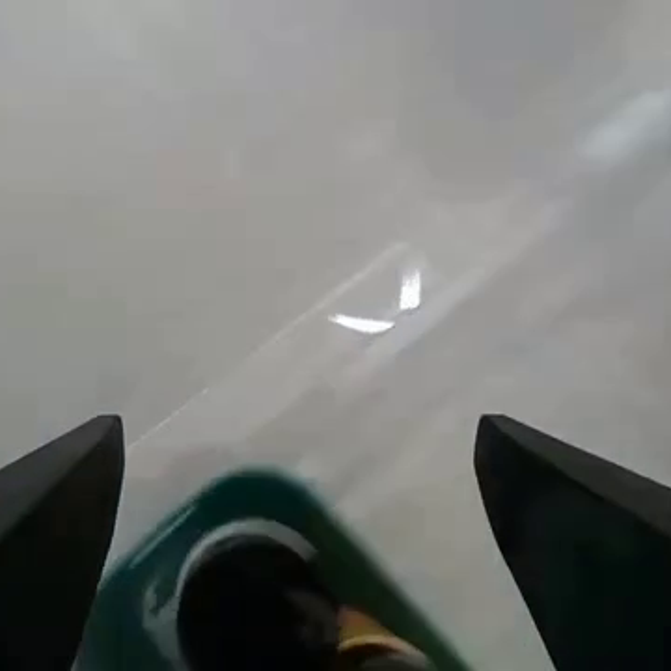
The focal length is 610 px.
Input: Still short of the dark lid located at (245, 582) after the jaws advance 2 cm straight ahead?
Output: yes
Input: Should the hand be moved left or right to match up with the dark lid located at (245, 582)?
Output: left
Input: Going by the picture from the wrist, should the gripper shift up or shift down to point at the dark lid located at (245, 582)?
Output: down
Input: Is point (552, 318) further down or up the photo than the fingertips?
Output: up
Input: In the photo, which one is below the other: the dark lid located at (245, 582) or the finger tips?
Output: the dark lid located at (245, 582)
